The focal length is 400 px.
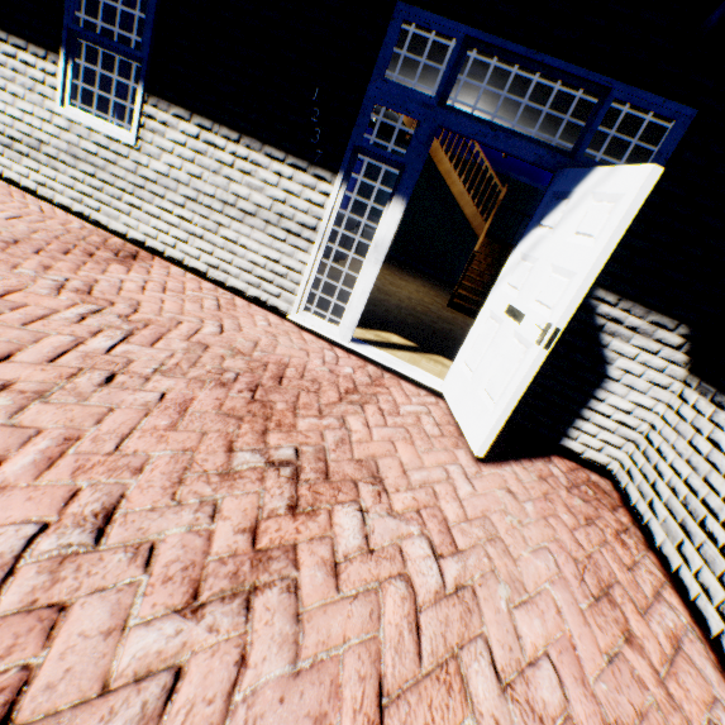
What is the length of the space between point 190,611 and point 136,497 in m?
0.57

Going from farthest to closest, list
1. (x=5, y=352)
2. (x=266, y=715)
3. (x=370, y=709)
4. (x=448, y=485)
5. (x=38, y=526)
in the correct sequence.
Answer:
(x=448, y=485), (x=5, y=352), (x=38, y=526), (x=370, y=709), (x=266, y=715)

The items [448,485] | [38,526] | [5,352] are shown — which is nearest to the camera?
[38,526]

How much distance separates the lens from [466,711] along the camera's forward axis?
4.86ft

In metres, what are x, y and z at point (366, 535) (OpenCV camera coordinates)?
(0.02, 0.90, 2.08)

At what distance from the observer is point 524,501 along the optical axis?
10.1 feet

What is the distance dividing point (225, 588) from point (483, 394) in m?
2.48

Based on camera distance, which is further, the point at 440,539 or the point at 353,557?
the point at 440,539

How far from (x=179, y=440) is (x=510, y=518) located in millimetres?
2205

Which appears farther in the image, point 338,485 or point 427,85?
point 427,85

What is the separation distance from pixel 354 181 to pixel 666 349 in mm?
11277

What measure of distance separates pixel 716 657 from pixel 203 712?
114 inches

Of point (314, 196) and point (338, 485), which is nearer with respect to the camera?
point (338, 485)

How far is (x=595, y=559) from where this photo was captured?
2756 mm

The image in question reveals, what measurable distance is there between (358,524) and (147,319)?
2353 millimetres

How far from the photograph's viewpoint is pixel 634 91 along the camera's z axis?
320 cm

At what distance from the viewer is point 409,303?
25.3 ft

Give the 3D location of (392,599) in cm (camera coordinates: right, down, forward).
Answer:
(13, 106, 179)

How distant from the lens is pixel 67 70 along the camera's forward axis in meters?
4.33

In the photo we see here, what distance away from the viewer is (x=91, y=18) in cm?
438

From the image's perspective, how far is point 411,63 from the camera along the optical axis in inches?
225

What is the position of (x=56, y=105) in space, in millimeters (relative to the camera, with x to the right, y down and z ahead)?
(-3385, -2829, 4480)

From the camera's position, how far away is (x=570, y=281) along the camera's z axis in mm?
2810
